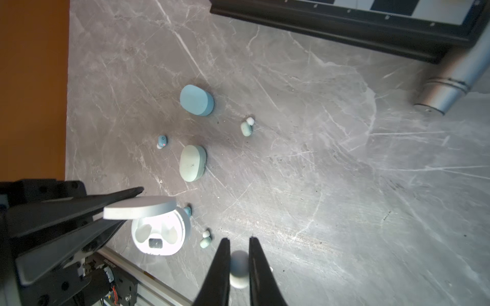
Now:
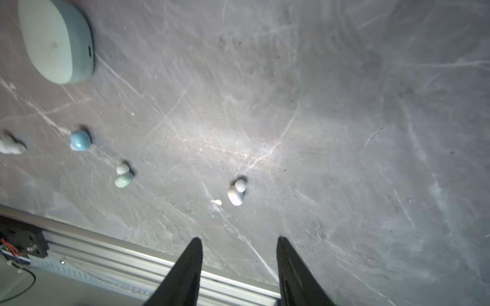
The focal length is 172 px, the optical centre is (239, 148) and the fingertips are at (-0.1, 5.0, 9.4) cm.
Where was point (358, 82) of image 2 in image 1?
[359, 180]
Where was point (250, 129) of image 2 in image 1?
[291, 209]
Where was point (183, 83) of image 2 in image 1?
[249, 180]
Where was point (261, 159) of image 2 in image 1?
[301, 232]
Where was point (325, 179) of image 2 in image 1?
[356, 253]
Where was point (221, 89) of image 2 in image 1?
[271, 184]
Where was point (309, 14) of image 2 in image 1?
[318, 145]
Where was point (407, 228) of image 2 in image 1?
out of view
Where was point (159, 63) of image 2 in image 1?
[237, 170]
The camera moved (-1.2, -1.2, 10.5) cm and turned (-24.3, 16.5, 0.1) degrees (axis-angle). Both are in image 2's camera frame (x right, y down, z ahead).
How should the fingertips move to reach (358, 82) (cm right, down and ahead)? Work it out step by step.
Match in image 1: (359, 180)
Lens distortion: small
Without the rotation = (359, 180) rotated by (24.3, -16.5, -0.1) degrees = (297, 106)
Disparity in x = 297 - 358 = -61 px
Pixels from centre = 297 - 239 = 58 px
Depth = (focal length * move right - pixels from centre * move ahead) / disparity = (172 * (-1.2) - 58 * 10.5) / (-61) = (-206.4 - 609) / (-61) = -815.4 / (-61) = 13.4 cm
Right of the camera ~ 9.3 cm
Down from the camera ~ -4.8 cm
Offset = (right, down, depth) - fingertips = (9.3, -4.8, 13.4) - (-0.1, 5.0, 9.4) = (9.4, -9.8, 4.0) cm
If I closed now, would that point be between the fingertips? no
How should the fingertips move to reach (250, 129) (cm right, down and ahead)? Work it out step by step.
Match in image 1: (291, 209)
Lens distortion: small
Without the rotation = (291, 209) rotated by (24.3, -16.5, -0.1) degrees = (238, 132)
Disparity in x = 238 - 250 = -12 px
Pixels from centre = 238 - 239 = -1 px
Depth = (focal length * move right - pixels from centre * move ahead) / disparity = (172 * (-1.2) - (-1) * 10.5) / (-12) = (-206.4 - (-10.5)) / (-12) = -195.9 / (-12) = 16.3 cm
Right of the camera ~ 1.1 cm
Down from the camera ~ -1.6 cm
Offset = (right, down, depth) - fingertips = (1.1, -1.6, 16.3) - (-0.1, 5.0, 9.4) = (1.2, -6.6, 6.9) cm
If I closed now, would that point be between the fingertips? no
